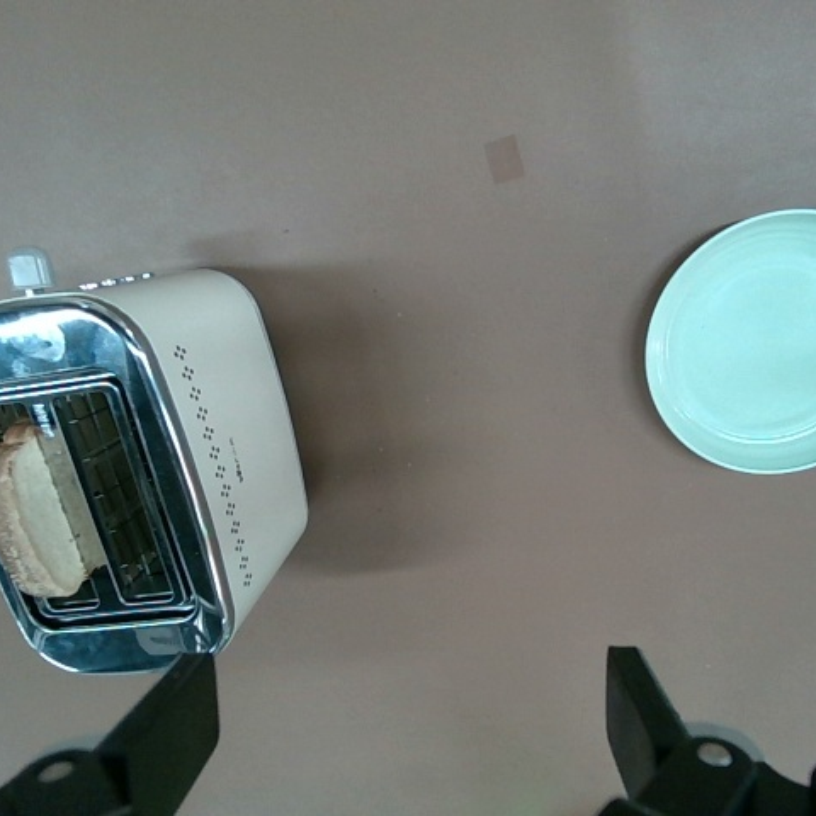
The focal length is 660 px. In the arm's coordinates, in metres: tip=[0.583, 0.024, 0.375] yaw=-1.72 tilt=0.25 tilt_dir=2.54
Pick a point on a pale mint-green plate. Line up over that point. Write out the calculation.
Pale mint-green plate: at (784, 340)
Where the gripper would land: (497, 342)
Gap right in the image ≈ 0.220 m
Gap up in the image ≈ 0.003 m
Image right, in the arm's axes = (cos(yaw), sin(yaw)) = (cos(-1.72), sin(-1.72)) = (-0.149, -0.989)
Image up, in the arm's axes = (-sin(yaw), cos(yaw)) = (0.989, -0.149)
Move = gap right · image right + gap up · image up = 0.220 · (-0.149, -0.989) + 0.003 · (0.989, -0.149) = (-0.030, -0.218) m
Target = tip + move = (0.583, 0.024) + (-0.030, -0.218) = (0.553, -0.194) m
Distance to move = √((-0.030)² + (-0.218)²) = 0.220 m
Lined up before the move (within 0.02 m)? 0.220 ≥ 0.02, so no
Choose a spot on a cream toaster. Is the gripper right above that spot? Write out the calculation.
Cream toaster: at (233, 461)
Where the gripper would land: (497, 342)
Gap right in the image ≈ -0.168 m
Gap up in the image ≈ -0.052 m
Image right, in the arm's axes = (cos(yaw), sin(yaw)) = (cos(-1.72), sin(-1.72)) = (-0.149, -0.989)
Image up, in the arm's axes = (-sin(yaw), cos(yaw)) = (0.989, -0.149)
Move = gap right · image right + gap up · image up = -0.168 · (-0.149, -0.989) + (-0.052) · (0.989, -0.149) = (-0.026, 0.174) m
Target = tip + move = (0.583, 0.024) + (-0.026, 0.174) = (0.557, 0.198) m
Distance to move = √((-0.026)² + 0.174²) = 0.176 m
Lined up (within 0.02 m)? 0.176 ≥ 0.02, so no
